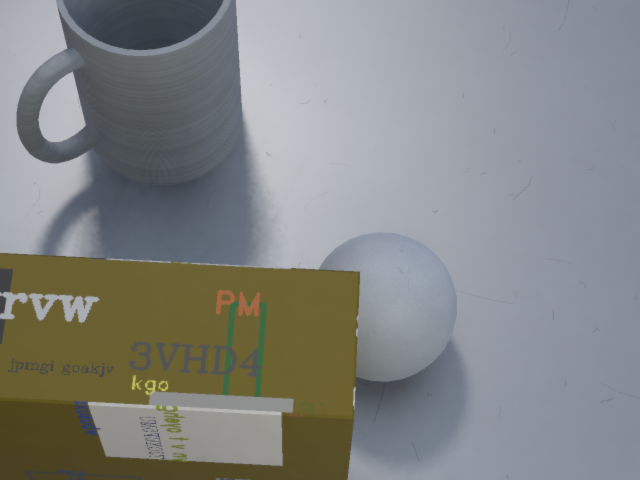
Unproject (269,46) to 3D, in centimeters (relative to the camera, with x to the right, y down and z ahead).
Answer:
(-2.6, -9.9, 77.7)

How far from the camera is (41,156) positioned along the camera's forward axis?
69.4cm

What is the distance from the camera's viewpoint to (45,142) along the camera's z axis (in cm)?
69.1

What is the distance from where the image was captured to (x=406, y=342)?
0.65m

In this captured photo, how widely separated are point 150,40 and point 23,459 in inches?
11.47

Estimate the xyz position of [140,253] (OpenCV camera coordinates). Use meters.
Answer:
(-0.086, 0.006, 0.723)

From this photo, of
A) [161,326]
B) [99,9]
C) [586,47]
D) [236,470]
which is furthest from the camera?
[586,47]

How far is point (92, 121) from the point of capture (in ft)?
2.34

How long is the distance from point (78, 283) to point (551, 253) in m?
0.30

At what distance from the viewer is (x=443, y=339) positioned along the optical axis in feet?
2.17

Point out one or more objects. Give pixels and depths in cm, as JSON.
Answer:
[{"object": "mug", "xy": [144, 92], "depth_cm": 66.3}]

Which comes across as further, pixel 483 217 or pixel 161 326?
pixel 483 217

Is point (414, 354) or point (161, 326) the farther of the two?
point (414, 354)

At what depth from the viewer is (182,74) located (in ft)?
2.16

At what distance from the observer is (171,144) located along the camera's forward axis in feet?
2.31

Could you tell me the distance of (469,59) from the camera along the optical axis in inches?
30.52

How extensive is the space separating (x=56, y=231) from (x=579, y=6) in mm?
295

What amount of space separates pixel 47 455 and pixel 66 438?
22mm
